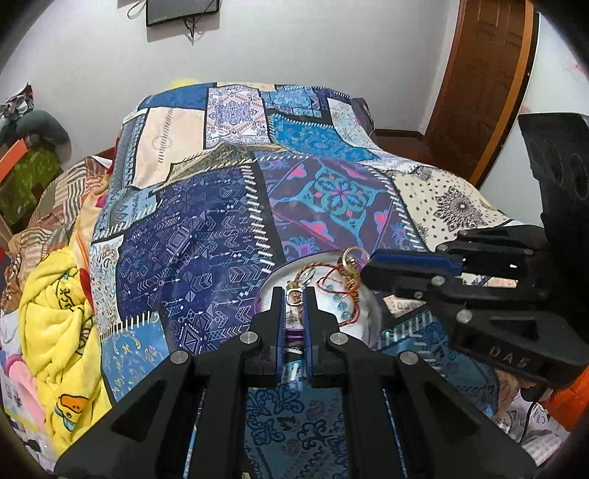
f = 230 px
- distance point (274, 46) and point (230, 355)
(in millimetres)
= 1516
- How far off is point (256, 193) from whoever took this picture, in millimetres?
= 270
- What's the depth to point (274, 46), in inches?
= 39.4
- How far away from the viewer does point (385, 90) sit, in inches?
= 57.6
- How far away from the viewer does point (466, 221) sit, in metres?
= 0.276
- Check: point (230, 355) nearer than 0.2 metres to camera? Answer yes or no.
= yes
